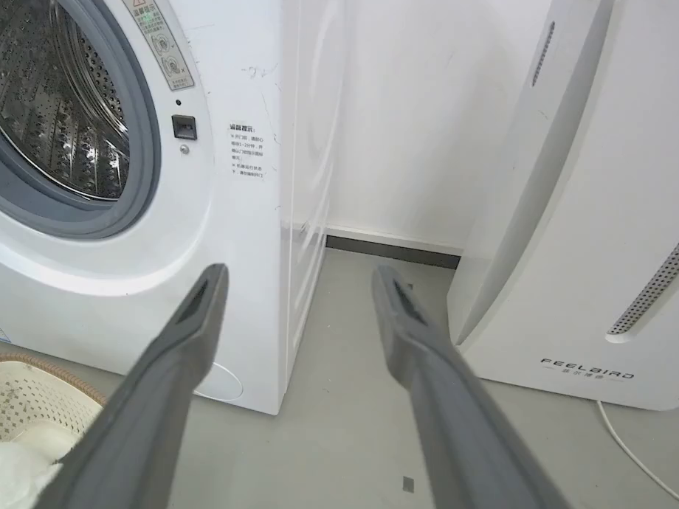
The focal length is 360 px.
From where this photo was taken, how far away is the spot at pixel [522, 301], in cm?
57.4 cm
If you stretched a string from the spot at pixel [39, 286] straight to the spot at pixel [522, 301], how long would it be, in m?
0.721 m
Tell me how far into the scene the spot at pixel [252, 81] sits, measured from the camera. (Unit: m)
0.282 m
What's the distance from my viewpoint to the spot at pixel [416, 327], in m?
0.091 m
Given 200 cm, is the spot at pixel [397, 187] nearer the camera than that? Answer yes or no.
yes
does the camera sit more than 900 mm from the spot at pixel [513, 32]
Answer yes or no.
no
